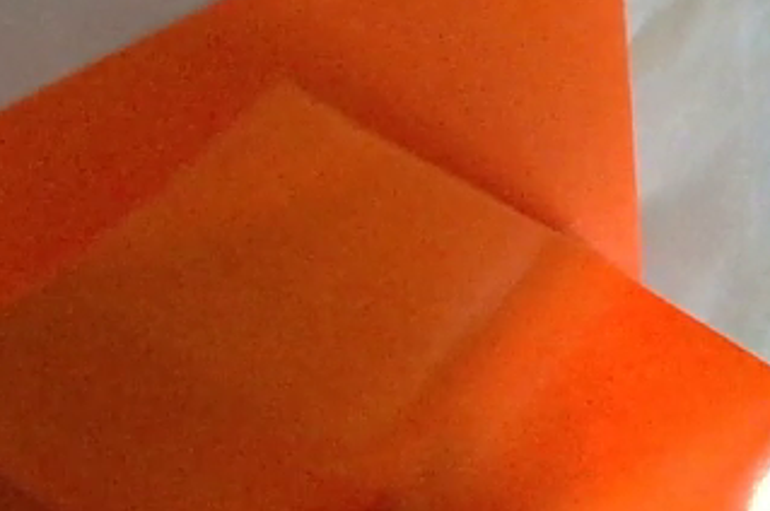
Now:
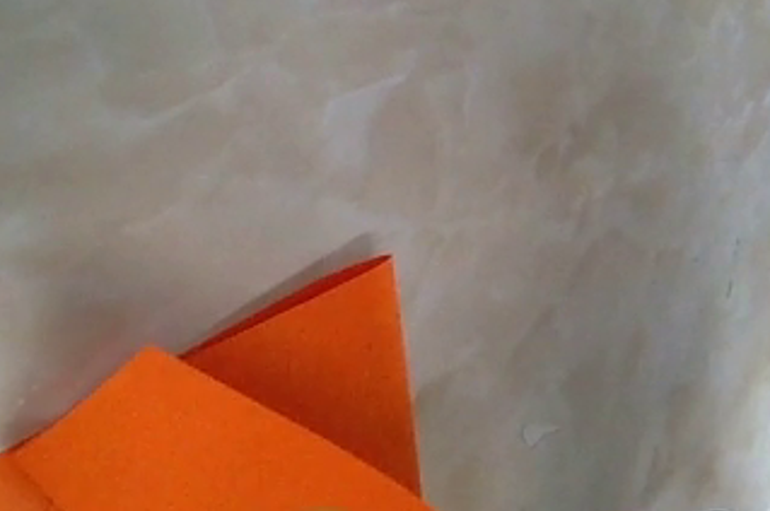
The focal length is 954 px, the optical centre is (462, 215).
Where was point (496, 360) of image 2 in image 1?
out of view
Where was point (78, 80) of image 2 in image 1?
out of view
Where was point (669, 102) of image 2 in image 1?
out of view
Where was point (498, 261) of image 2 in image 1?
out of view
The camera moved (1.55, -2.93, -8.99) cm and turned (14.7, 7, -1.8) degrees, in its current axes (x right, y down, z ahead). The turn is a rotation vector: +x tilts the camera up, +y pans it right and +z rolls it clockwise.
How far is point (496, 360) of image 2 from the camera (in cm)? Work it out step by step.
In image 1: out of view, so can't triangulate
Depth ≈ 21.2 cm
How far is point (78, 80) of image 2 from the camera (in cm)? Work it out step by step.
In image 1: out of view, so can't triangulate
Depth ≈ 12.4 cm
